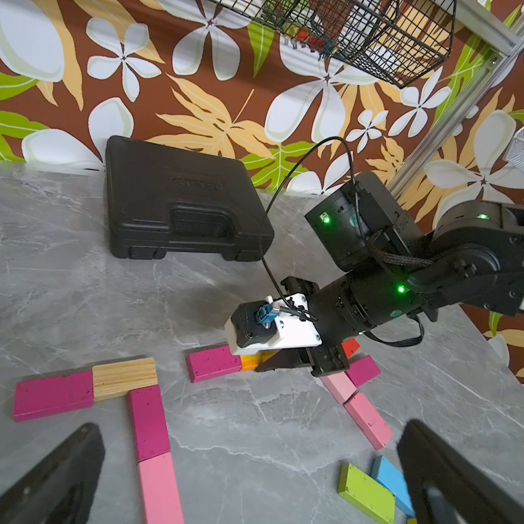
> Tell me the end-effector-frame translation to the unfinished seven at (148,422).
9.6 centimeters left; 16.5 centimeters down; 13.4 centimeters forward
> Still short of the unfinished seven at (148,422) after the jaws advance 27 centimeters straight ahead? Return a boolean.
false
